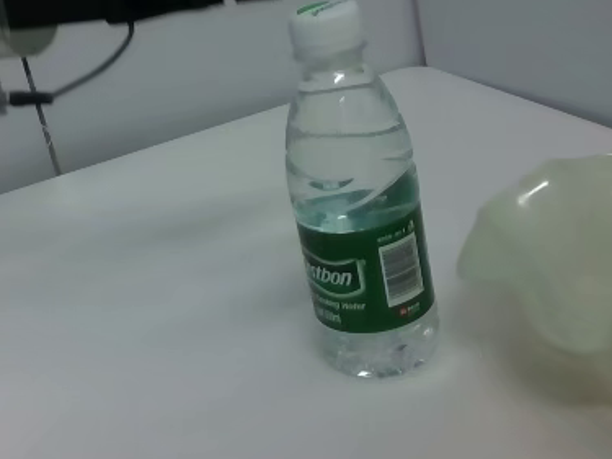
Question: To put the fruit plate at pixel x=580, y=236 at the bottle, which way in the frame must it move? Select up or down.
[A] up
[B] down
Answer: [A] up

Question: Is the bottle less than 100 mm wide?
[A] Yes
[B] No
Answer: [A] Yes

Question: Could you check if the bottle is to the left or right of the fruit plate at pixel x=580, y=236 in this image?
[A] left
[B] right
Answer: [A] left

